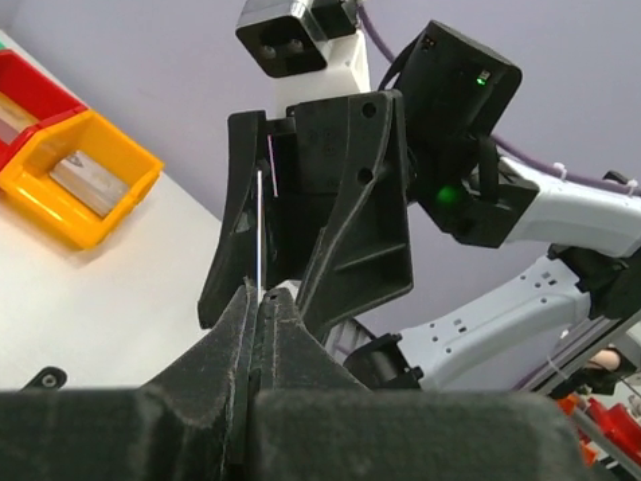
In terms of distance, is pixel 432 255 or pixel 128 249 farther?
pixel 432 255

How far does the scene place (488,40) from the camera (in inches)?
29.27

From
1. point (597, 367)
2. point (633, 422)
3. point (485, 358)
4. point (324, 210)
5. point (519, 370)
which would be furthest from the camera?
point (633, 422)

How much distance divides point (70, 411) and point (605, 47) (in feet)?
2.761

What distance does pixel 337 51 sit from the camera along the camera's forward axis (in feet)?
0.932

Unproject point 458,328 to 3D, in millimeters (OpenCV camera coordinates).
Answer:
(143, 91, 553)

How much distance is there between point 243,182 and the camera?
28.2 centimetres

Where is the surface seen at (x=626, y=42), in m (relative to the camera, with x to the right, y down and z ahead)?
(0.409, -0.265, 0.715)

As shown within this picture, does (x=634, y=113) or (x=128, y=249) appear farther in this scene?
(x=634, y=113)

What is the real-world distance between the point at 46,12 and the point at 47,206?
492 millimetres

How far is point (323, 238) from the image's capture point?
238 mm

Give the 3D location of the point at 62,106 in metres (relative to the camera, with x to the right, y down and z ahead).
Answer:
(-0.332, -0.172, 0.655)

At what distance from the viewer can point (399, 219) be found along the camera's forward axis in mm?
266

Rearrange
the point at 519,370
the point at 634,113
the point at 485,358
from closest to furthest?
the point at 485,358 < the point at 634,113 < the point at 519,370

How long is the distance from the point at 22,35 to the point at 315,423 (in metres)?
1.038

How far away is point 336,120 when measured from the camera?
27.5 centimetres

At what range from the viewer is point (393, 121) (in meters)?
0.258

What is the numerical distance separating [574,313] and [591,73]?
376mm

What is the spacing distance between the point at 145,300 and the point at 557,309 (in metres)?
0.438

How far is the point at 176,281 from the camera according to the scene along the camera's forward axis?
0.657 metres

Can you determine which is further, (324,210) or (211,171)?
(211,171)

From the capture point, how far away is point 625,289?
0.526 m

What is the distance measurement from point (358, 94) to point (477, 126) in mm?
122
